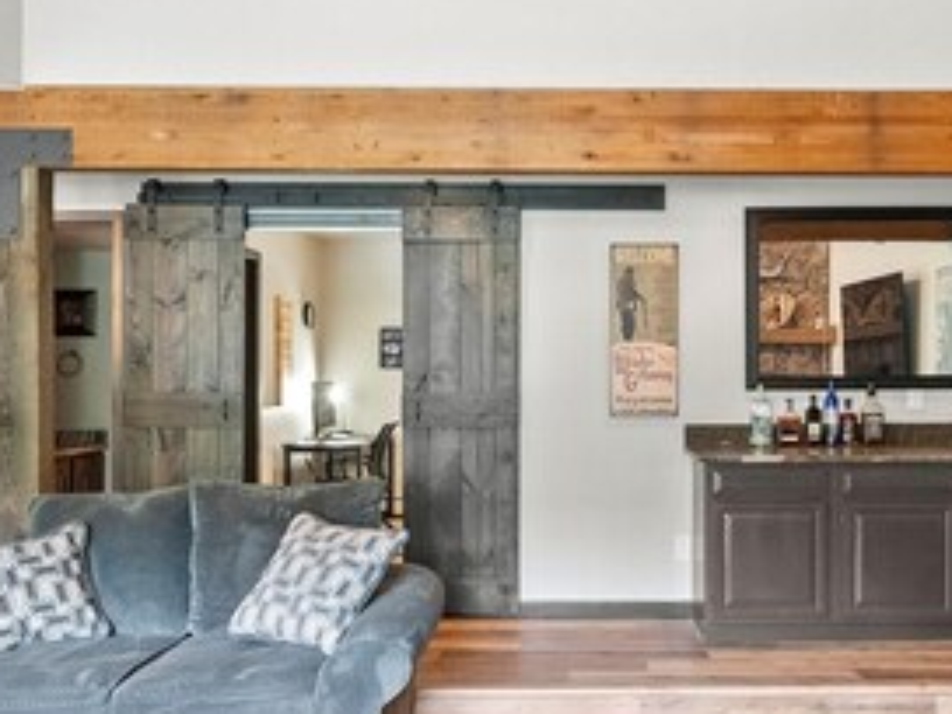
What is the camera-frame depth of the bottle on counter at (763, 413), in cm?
532.8
